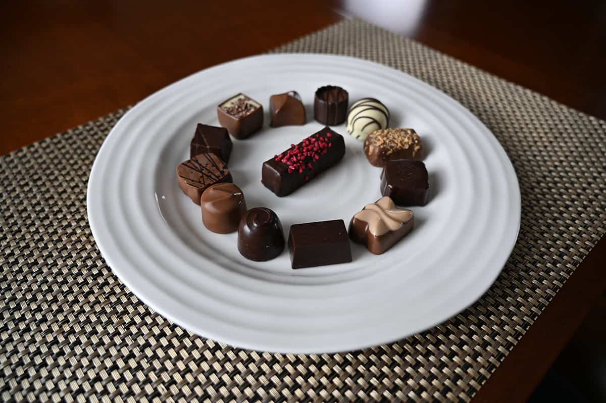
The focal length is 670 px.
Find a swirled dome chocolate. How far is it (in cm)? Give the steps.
Pixel: (260, 235)
Edges: (259, 207), (261, 261)
Size in pixels = sqrt((261 - 259)**2 + (261 - 207)**2) = 54 px
Physical size ~ 3.1 cm
Depth = focal length * physical size / size in pixels = 670 * 3.1 / 54 = 38.5 cm
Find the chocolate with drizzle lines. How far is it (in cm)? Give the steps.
Pixel: (201, 174)
Edges: (179, 186), (224, 163)
Size in pixels = sqrt((224 - 179)**2 + (186 - 163)**2) = 51 px
Physical size ~ 3.2 cm
Depth = focal length * physical size / size in pixels = 670 * 3.2 / 51 = 42.0 cm
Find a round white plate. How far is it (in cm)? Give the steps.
Pixel: (272, 287)
Edges: (87, 202), (517, 220)
Size in pixels = sqrt((517 - 87)**2 + (220 - 202)**2) = 430 px
Physical size ~ 25.7 cm
Depth = focal length * physical size / size in pixels = 670 * 25.7 / 430 = 40.0 cm
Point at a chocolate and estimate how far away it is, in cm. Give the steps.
Pixel: (302, 161)
Edges: (264, 185), (342, 137)
Size in pixels = sqrt((342 - 264)**2 + (185 - 137)**2) = 92 px
Physical size ~ 5.9 cm
Depth = focal length * physical size / size in pixels = 670 * 5.9 / 92 = 43.0 cm
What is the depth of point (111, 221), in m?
0.388
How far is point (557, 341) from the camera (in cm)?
36.1
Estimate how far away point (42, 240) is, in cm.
39.9
